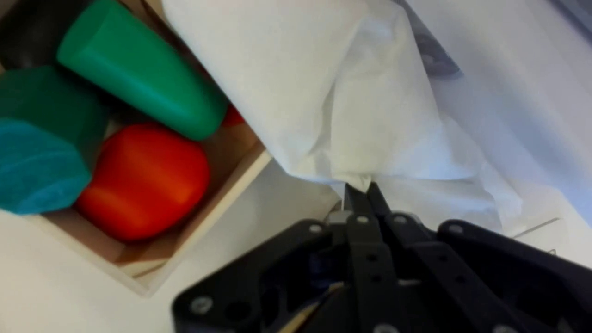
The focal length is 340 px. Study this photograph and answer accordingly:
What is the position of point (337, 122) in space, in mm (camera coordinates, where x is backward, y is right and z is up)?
(-154, 18, 20)

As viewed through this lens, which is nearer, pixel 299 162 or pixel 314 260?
pixel 314 260

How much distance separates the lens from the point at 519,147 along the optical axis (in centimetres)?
25.2

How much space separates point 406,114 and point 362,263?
8.4 cm

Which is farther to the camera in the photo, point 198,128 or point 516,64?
point 198,128

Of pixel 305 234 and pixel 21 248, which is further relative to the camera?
pixel 21 248

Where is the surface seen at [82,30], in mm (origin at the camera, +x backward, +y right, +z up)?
(-114, -73, 46)

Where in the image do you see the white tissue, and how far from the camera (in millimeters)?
(351, 92), 151 millimeters

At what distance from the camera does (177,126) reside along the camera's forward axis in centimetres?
14.0

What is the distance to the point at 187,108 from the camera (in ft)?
0.442

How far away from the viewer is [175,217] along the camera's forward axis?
0.481ft

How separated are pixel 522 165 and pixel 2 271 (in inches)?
13.06

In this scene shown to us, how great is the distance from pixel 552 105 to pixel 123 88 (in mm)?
146

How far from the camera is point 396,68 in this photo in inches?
5.87

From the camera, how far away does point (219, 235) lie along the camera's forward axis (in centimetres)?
19.6

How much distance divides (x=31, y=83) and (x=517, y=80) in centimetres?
15.9

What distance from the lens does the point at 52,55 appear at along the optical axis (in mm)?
128

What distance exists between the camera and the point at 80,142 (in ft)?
0.360
